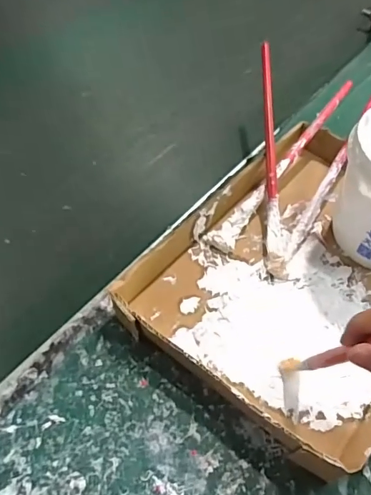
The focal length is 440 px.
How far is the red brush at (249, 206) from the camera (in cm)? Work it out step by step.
Edge pixels: (352, 86), (205, 243)
Physical size across the line of sight ≈ 23.4 cm
Size in the image = √((352 − 205)² + (243 − 86)²) = 215 px
Distance from the camera = focal length × physical size ÷ size in the image = 440 × 23.4 ÷ 215 = 47.9 cm
